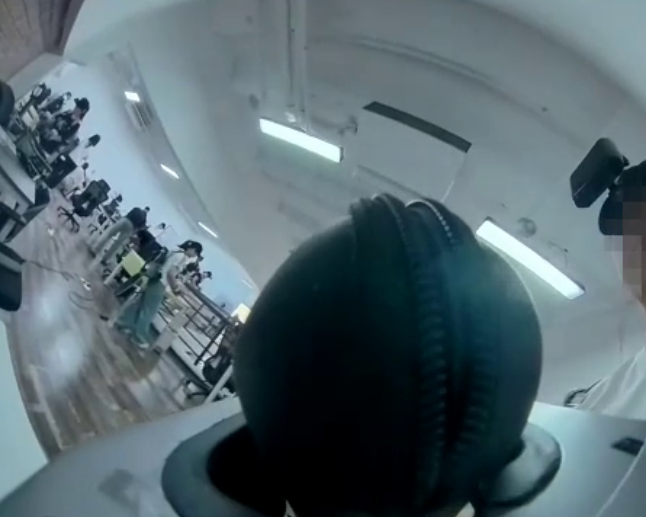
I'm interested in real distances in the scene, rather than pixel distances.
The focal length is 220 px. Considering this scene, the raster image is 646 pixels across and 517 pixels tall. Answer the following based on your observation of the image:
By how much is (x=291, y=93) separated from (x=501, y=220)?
2.34 metres

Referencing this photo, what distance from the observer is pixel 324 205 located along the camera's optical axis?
377.7cm

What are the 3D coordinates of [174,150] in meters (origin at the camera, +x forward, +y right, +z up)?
(2.636, -2.003, 1.455)

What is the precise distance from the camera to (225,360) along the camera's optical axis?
7.875 feet

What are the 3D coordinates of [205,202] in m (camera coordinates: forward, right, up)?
(3.519, -1.952, 0.937)

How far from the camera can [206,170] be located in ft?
10.52

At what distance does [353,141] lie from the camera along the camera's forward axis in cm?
180.6

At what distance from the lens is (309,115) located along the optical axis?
1988mm

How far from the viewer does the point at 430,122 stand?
146.2 centimetres

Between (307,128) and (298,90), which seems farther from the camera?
(307,128)

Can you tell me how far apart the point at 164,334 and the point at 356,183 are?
131.97 inches

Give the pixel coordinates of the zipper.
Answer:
[439, 334]

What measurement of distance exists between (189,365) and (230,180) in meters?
2.94

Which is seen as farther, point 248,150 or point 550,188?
point 248,150

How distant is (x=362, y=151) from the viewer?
182.4 cm

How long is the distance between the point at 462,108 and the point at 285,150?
2.63 meters

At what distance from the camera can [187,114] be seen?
7.998ft

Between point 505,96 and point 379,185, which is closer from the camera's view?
point 505,96
